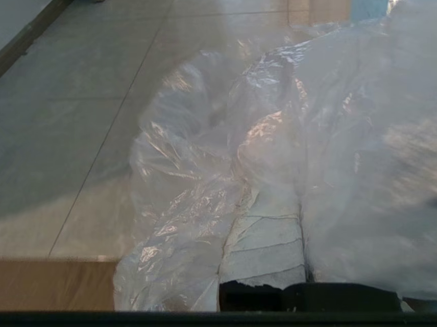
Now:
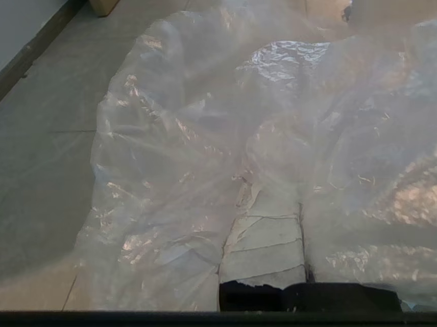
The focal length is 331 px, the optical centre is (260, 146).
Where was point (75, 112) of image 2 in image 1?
[71, 83]
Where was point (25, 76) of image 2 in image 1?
[26, 53]
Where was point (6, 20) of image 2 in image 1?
[9, 1]
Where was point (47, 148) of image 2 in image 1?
[45, 113]
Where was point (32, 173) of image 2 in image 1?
[32, 133]
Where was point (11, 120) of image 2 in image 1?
[13, 90]
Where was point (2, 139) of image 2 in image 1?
[5, 106]
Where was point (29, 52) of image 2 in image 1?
[30, 32]
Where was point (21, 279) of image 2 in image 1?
[21, 215]
